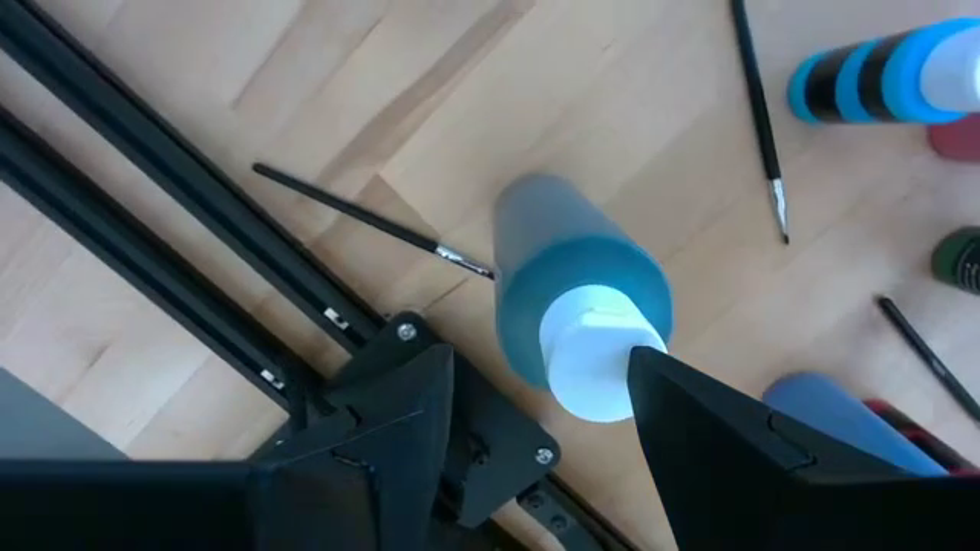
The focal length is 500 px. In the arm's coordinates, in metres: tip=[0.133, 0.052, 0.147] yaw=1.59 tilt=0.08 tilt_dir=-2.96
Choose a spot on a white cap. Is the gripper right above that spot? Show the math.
White cap: pixel (951, 71)
Going straight down, the gripper lands at: (538, 356)
Offset right in the image ≈ 0.134 m
Offset up in the image ≈ 0.070 m
Image right, in the arm's axes = (cos(yaw), sin(yaw)) = (cos(1.59), sin(1.59)) = (-0.019, 1.000)
Image up, in the arm's axes = (-sin(yaw), cos(yaw)) = (-1.000, -0.019)
Move = offset right × image right + offset up × image up = 0.134 × (-0.019, 1.000) + 0.070 × (-1.000, -0.019) = (-0.073, 0.133) m
New position = tip + move = (0.133, 0.052) + (-0.073, 0.133) = (0.060, 0.185) m
Distance to move = √((-0.073)² + 0.133²) = 0.152 m
Lined up (within 0.02 m)? 0.152 ≥ 0.02, so no
